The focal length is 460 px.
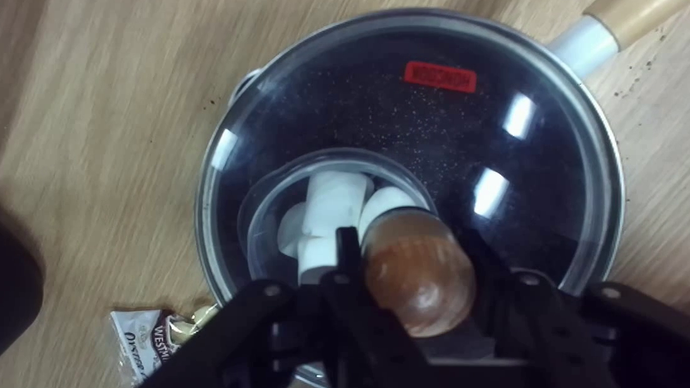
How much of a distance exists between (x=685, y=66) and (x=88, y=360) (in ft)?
1.33

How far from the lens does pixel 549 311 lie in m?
0.11

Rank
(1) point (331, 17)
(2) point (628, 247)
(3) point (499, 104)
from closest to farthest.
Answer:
(3) point (499, 104), (1) point (331, 17), (2) point (628, 247)

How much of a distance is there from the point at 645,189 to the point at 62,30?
33.7 cm

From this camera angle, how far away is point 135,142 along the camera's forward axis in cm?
26.8

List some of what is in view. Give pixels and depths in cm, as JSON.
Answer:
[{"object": "brown wooden knob", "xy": [422, 281], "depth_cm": 13.9}]

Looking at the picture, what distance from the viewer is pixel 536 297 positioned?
0.12 metres

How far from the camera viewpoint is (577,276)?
19.3cm

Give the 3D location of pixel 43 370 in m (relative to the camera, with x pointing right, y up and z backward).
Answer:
(-0.212, -0.124, -0.317)

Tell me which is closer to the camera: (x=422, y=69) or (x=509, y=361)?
(x=509, y=361)

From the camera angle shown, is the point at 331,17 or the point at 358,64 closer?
the point at 358,64

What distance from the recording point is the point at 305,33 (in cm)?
24.8

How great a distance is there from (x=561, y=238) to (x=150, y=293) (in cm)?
24.4

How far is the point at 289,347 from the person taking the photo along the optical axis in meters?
0.12

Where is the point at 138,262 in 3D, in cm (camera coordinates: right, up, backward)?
(-13.2, -4.4, -29.1)

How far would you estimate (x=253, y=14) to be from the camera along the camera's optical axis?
246 millimetres

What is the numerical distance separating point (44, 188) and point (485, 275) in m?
0.27

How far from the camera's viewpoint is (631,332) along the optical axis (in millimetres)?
113
